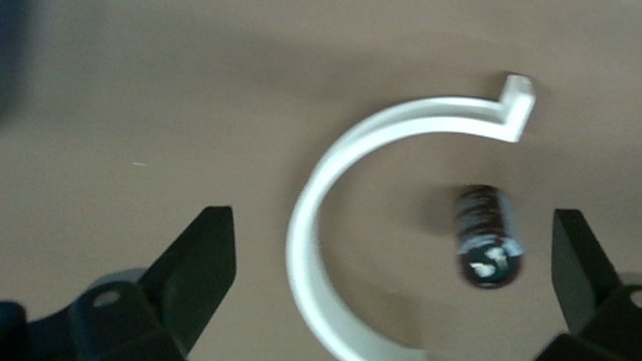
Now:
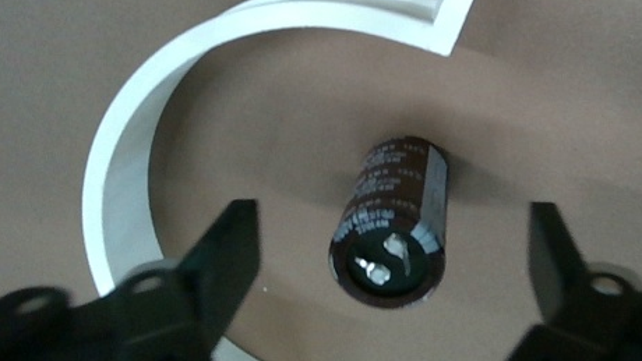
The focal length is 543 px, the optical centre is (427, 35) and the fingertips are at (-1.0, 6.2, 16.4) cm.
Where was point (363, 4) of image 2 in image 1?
[457, 115]
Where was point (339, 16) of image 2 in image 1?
[444, 124]
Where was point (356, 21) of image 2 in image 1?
[455, 126]
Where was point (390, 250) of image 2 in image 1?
[490, 256]
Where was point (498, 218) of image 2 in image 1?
[542, 229]
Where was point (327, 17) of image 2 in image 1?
[436, 126]
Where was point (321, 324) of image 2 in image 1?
[429, 309]
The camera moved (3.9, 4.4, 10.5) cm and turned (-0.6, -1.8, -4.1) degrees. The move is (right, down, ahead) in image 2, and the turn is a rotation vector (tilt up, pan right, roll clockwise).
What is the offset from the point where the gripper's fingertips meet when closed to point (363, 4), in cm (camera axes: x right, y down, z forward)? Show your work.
Match in image 1: (457, 115)
Lens distortion: small
Corrected for the turn = (457, 115) rotated by (0.6, 1.8, 4.1) degrees = (468, 112)
Shift in y = 112 - 4 = 108 px
Pixels from centre = 112 - 35 = 77 px
Depth = (focal length * move down - pixels from centre * move ahead) / shift = (543 * 4.4 - 77 * 10.5) / 108 = (2389.2 - 808.5) / 108 = 1580.7 / 108 = 14.6 cm
Right of the camera = (x - centre x) * depth / focal length = (363 - 427) * 14.6 / 543 = -1.7 cm
Down from the camera = (y - centre y) * depth / focal length = (4 - 35) * 14.6 / 543 = -0.8 cm
Offset = (right, down, depth) - fingertips = (-1.7, -0.8, 14.6) - (-1.0, 6.2, 16.4) = (-0.7, -7.0, -1.8) cm
Between the fingers? no
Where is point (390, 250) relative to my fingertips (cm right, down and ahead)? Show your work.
Match in image 1: (490, 256)
Lens distortion: small
Corrected for the turn = (490, 256) rotated by (0.6, 1.8, 4.1) degrees = (491, 255)
Shift in x = 491 - 390 = 101 px
Pixels from centre = 491 - 427 = 64 px
Depth = (focal length * move right - pixels from centre * move ahead) / shift = (543 * 3.9 - 64 * 10.5) / 101 = (2117.7 - 672) / 101 = 1445.7 / 101 = 14.3 cm
Right of the camera = (x - centre x) * depth / focal length = (390 - 427) * 14.3 / 543 = -1.0 cm
Down from the camera = (y - centre y) * depth / focal length = (250 - 35) * 14.3 / 543 = 5.7 cm
Offset = (right, down, depth) - fingertips = (-1.0, 5.7, 14.3) - (-1.0, 6.2, 16.4) = (0.0, -0.5, -2.1) cm
Between the fingers? yes
